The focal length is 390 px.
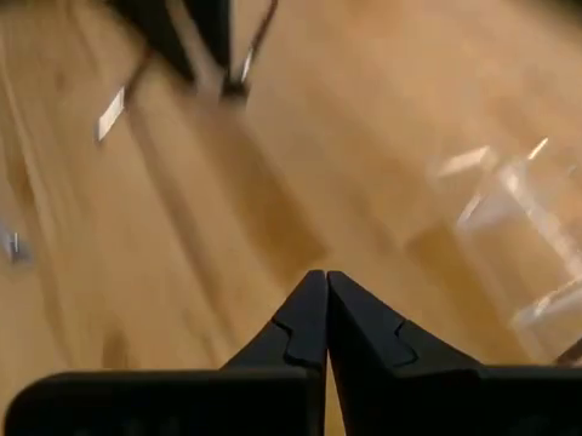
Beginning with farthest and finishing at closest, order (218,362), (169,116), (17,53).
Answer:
1. (17,53)
2. (169,116)
3. (218,362)

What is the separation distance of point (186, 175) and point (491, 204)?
227 mm

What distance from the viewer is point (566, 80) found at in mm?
322

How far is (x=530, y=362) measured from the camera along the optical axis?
225mm

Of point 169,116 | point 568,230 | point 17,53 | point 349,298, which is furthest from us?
point 17,53

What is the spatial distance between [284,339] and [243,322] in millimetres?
192

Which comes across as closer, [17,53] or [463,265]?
[463,265]

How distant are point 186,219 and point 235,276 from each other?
0.060 meters

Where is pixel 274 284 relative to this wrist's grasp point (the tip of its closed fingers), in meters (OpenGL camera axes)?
(-0.022, -0.025, -0.152)

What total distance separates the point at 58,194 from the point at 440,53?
34.3 cm

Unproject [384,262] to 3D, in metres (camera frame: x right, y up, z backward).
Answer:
(0.063, -0.029, -0.261)

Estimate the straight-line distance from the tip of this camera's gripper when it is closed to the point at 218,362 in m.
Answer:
0.159

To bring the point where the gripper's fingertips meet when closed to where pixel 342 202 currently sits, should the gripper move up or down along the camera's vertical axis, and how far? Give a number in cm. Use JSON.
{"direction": "up", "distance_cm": 2.9}

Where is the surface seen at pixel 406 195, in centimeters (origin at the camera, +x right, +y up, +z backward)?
(8.4, 1.6, -28.4)

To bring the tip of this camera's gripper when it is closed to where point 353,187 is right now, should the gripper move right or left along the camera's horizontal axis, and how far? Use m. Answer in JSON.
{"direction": "right", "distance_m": 0.035}

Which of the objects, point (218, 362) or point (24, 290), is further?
point (24, 290)

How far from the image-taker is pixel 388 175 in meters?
0.293

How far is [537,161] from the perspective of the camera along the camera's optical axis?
0.288 meters

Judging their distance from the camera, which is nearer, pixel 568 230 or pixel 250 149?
pixel 568 230

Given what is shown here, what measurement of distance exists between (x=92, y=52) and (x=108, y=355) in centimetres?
29.7

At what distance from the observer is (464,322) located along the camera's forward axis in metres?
0.239

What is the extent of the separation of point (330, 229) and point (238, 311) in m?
0.084

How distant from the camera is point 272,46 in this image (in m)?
0.369

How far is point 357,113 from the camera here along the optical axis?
323 mm

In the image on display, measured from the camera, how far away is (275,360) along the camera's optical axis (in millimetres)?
60

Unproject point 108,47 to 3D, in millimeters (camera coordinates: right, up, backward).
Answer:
(-181, 169, -388)

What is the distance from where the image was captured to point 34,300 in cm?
26.9
